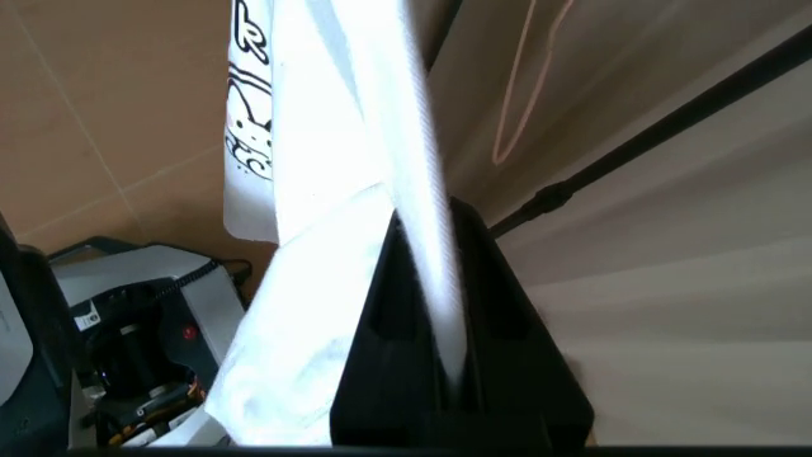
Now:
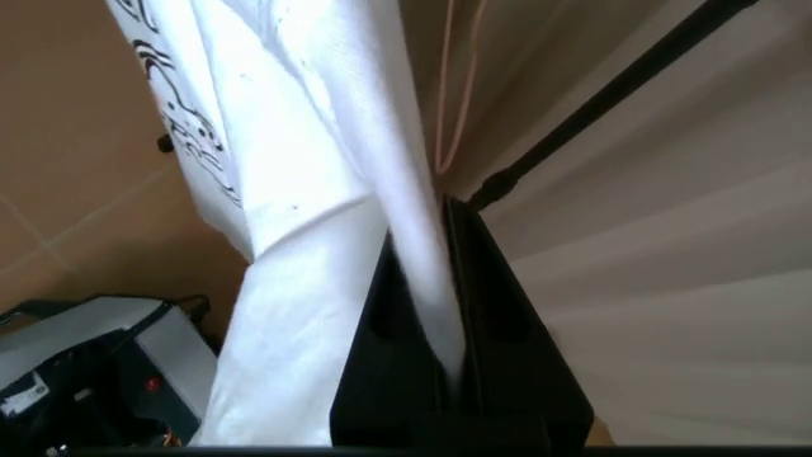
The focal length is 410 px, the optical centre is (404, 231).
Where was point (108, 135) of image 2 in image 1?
[189, 100]
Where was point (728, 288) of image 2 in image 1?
[780, 347]
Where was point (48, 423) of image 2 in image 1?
[94, 349]
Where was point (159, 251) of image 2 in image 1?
[214, 214]
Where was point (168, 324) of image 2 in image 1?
[211, 281]
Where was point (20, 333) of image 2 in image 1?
[87, 263]
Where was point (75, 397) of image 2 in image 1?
[121, 331]
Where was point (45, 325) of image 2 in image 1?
[107, 260]
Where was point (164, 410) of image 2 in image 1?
[193, 359]
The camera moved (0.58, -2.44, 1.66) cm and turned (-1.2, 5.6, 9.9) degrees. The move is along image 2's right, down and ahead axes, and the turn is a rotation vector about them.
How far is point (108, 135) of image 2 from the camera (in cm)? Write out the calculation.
Match in image 1: (189, 100)
Lens distortion: small
Without the rotation = (189, 100) rotated by (1.2, -5.6, -9.9) degrees = (112, 127)
Shift in y = 127 - 135 = -8 px, too small to triangulate
Depth by eye ≈ 117.7 cm
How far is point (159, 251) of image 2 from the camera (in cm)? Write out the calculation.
Match in image 1: (214, 214)
Lens distortion: small
Without the rotation = (214, 214) rotated by (1.2, -5.6, -9.9) degrees = (162, 243)
Shift in y = 243 - 251 = -8 px, too small to triangulate
Depth by eye ≈ 114.2 cm
